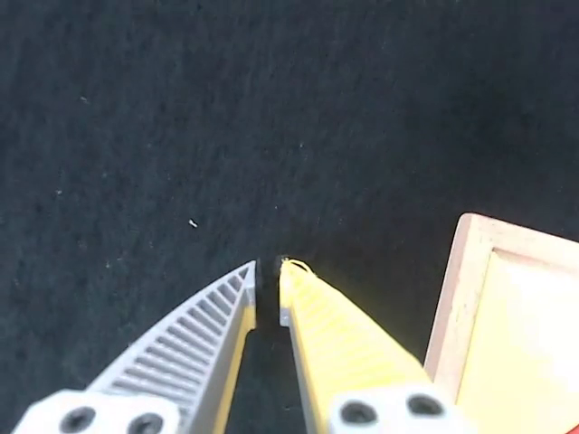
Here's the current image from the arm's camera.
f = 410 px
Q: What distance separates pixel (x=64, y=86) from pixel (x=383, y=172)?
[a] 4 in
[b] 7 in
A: [a] 4 in
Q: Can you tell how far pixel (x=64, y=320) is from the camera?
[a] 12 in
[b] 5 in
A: [b] 5 in
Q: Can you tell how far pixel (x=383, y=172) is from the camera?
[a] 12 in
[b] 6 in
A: [b] 6 in
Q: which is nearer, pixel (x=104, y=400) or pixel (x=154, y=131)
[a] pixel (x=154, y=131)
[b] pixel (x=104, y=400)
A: [b] pixel (x=104, y=400)
